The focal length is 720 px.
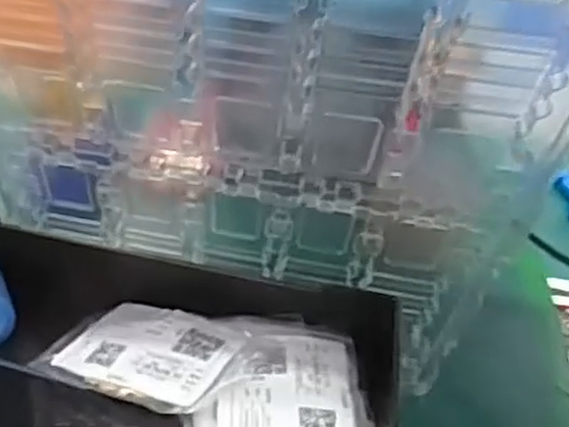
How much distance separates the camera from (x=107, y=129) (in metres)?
0.32

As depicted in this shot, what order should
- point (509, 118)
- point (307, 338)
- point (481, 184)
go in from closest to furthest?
point (509, 118), point (481, 184), point (307, 338)

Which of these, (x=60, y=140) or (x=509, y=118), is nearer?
(x=509, y=118)

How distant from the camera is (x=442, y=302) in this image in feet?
1.28

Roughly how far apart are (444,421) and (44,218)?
0.27 m

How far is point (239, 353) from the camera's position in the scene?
1.142 feet

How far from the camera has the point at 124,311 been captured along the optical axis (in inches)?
15.01

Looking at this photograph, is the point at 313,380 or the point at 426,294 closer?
the point at 313,380

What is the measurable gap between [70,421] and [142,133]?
0.21m

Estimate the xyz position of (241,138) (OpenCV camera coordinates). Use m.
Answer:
(-0.020, -0.033, 0.318)

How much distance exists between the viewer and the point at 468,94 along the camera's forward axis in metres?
0.28

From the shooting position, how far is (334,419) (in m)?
0.32

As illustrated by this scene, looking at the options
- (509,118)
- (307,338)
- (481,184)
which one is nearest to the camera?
(509,118)

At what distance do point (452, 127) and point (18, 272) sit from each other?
0.840ft

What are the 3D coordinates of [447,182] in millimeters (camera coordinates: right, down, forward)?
(68, -13, 318)

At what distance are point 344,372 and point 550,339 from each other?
0.724 ft

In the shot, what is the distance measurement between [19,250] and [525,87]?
0.28 metres

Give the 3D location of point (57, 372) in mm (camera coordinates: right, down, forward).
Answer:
(-109, 76, 339)

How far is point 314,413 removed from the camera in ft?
1.06

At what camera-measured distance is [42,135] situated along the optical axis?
0.33 m

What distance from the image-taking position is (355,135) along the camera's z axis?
0.31 metres

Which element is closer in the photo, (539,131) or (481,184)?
(539,131)

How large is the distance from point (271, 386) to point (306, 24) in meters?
0.17
